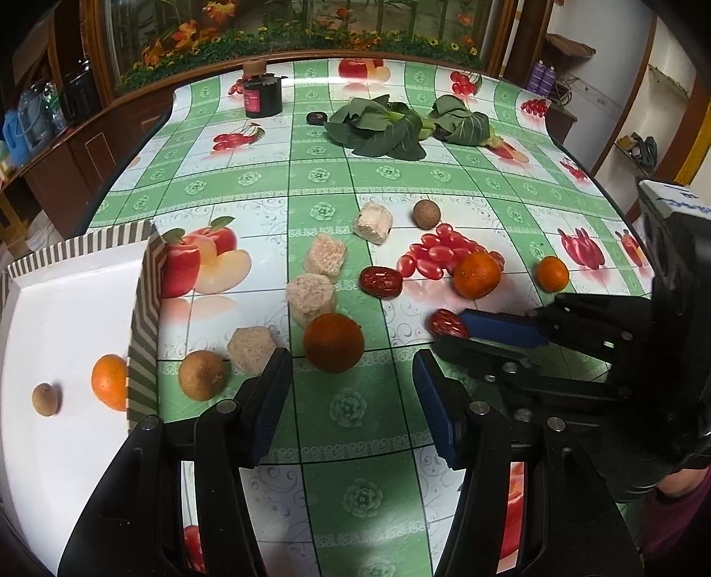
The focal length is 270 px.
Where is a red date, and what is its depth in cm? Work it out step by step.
Position in the image: (378, 281)
Opposite edges: (358, 279), (402, 284)
Apparent size = √((402 − 358)² + (284 − 279)²) = 44 px
Actual size ≈ 2.7 cm
Distance from the camera = focal length × actual size / apparent size = 270 × 2.7 / 44 = 16.6 cm
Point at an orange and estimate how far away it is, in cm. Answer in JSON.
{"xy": [477, 273], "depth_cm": 16.1}
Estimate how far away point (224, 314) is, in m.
0.162
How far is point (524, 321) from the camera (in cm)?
13.4
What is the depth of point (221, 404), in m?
0.076
